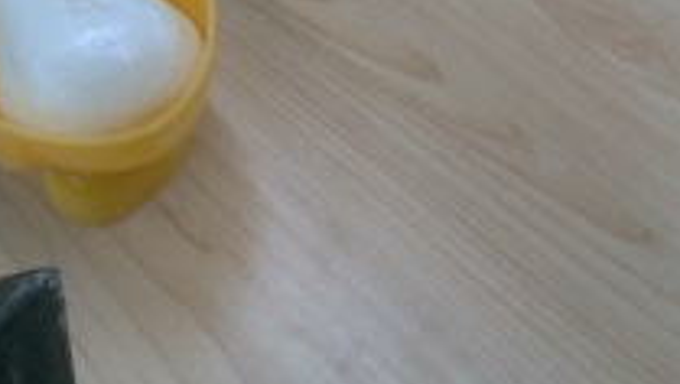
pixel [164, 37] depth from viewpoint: 17 cm
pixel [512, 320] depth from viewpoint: 19 cm
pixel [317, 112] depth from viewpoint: 23 cm
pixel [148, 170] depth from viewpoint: 20 cm
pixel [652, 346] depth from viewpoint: 18 cm
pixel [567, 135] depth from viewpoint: 22 cm
